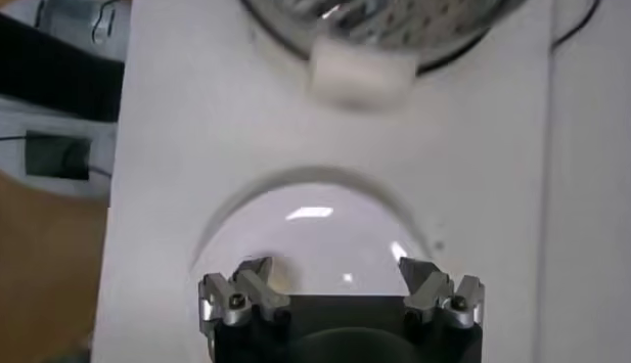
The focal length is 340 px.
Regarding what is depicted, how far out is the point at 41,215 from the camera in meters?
1.095

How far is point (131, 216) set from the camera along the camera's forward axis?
0.431m

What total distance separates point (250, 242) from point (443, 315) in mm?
315

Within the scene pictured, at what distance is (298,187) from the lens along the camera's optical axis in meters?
0.416

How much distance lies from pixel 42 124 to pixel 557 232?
1.188 meters

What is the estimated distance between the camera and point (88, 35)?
0.960 m

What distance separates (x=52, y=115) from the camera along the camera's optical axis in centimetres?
90.6

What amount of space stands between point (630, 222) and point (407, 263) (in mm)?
472

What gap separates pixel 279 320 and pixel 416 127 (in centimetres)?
37.6

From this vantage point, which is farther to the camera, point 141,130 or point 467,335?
point 141,130

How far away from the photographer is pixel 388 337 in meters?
0.134

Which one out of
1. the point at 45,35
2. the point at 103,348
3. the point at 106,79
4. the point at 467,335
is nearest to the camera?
the point at 467,335

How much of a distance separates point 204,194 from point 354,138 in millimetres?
212

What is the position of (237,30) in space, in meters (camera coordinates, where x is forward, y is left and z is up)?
(0.449, 0.104, 0.202)

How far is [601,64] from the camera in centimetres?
48.0

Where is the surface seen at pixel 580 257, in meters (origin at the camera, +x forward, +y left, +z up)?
(0.467, -0.379, -0.108)

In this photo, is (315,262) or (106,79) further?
(106,79)

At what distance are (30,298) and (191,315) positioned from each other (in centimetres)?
102.7

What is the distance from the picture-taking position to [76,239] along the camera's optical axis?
1.101 metres

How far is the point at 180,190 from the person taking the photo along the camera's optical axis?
436mm

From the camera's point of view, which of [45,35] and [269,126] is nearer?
[269,126]

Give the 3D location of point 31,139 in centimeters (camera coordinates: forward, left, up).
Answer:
(90.7, 76.5, 11.3)

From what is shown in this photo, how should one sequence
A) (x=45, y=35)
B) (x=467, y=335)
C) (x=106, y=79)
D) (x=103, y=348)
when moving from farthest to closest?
1. (x=106, y=79)
2. (x=45, y=35)
3. (x=103, y=348)
4. (x=467, y=335)
